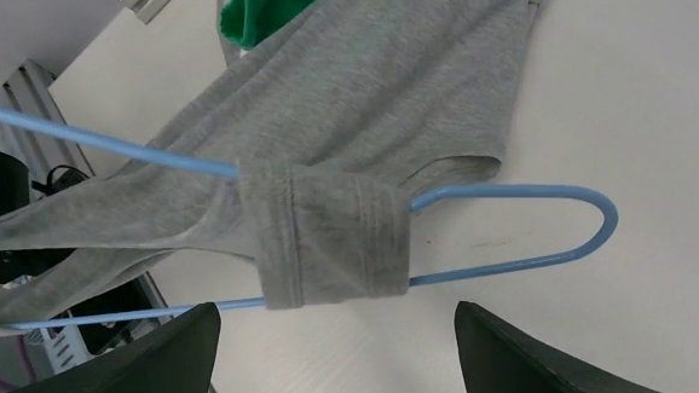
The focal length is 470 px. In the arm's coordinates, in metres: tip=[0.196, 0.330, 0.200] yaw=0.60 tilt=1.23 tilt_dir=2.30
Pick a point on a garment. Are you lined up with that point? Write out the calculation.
Garment: pixel (374, 103)
Going straight down, the gripper lands at: (436, 369)
Gap right in the picture ≈ -0.020 m
Gap up in the picture ≈ 0.174 m
Picture right, in the arm's axes = (cos(yaw), sin(yaw)) = (cos(0.60), sin(0.60)) = (0.825, 0.565)
Picture up, in the arm's axes = (-sin(yaw), cos(yaw)) = (-0.565, 0.825)
Move = gap right × picture right + gap up × picture up = -0.020 × (0.825, 0.565) + 0.174 × (-0.565, 0.825) = (-0.115, 0.132) m
Goal = tip + move = (0.196, 0.330) + (-0.115, 0.132) = (0.081, 0.462) m
Distance to move = √((-0.115)² + 0.132²) = 0.175 m
Lined up (within 0.02 m)? 0.175 ≥ 0.02, so no
